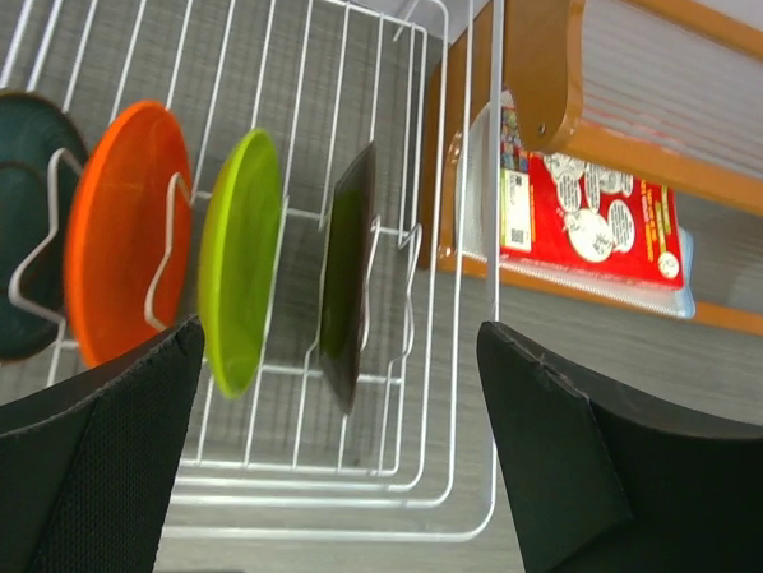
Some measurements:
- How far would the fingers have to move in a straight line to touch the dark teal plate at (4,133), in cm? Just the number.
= 20.2
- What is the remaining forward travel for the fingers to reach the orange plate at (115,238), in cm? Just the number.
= 8.0
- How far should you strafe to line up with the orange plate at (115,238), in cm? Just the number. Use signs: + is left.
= 10.8
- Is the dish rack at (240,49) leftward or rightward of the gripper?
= left
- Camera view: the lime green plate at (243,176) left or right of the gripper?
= left
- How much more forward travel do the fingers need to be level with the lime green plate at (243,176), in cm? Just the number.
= 10.9
